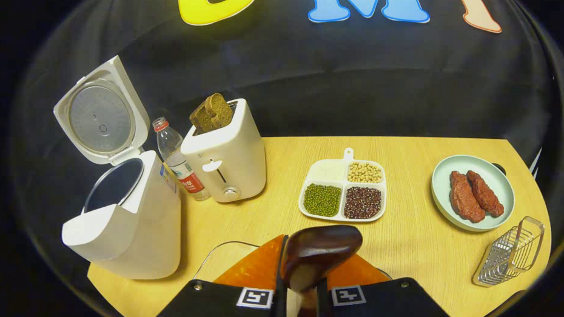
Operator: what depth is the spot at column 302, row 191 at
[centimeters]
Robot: 36.9
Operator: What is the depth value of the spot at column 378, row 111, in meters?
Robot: 0.517
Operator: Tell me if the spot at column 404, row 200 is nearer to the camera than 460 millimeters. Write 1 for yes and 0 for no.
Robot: 1
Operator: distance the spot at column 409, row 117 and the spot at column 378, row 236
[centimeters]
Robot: 43.9
